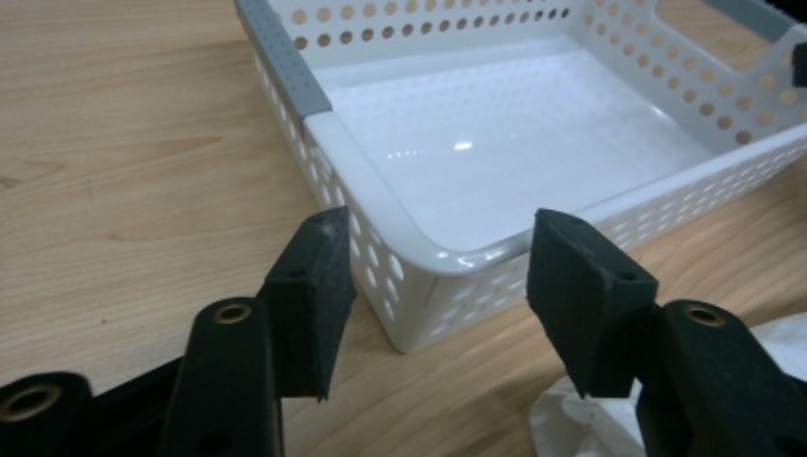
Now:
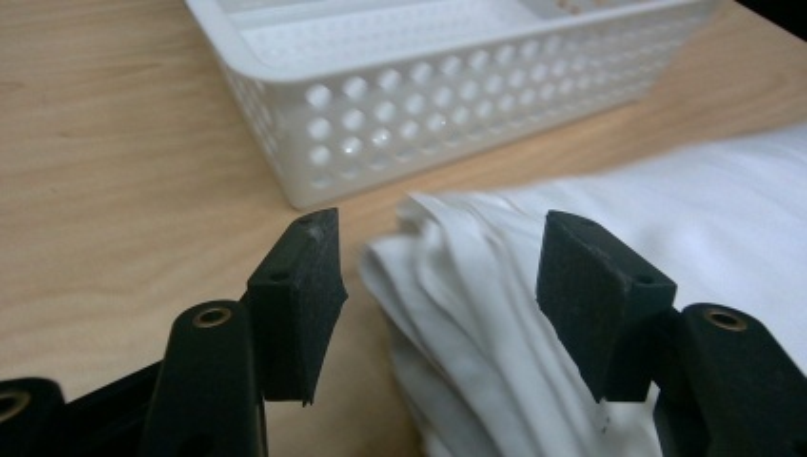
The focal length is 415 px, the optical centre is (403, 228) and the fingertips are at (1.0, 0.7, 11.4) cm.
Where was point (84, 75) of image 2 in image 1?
[134, 152]
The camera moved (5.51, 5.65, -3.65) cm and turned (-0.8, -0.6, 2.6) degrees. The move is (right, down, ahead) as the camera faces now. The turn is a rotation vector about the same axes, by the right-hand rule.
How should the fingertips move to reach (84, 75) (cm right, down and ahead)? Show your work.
Match in image 1: (134, 152)
Lens distortion: small
Corrected for the turn = (134, 152) rotated by (0.8, 0.6, -2.6) degrees = (136, 159)
Parallax in y = 159 - 75 = 84 px
Pixels from centre = 159 - 228 = -69 px
Depth = (focal length * move down - pixels from centre * move ahead) / parallax = (415 * 5.65 - (-69) * (-3.65)) / 84 = (2344.75 - 251.85) / 84 = 2092.9 / 84 = 24.9 cm
Right of the camera ~ -19.4 cm
Down from the camera ~ -9.3 cm
From the fingertips = (right, down, depth) - fingertips = (-19.4, -9.3, 24.9) - (1.0, 0.7, 11.4) = (-20.4, -10.0, 13.5) cm
Between the fingers? no
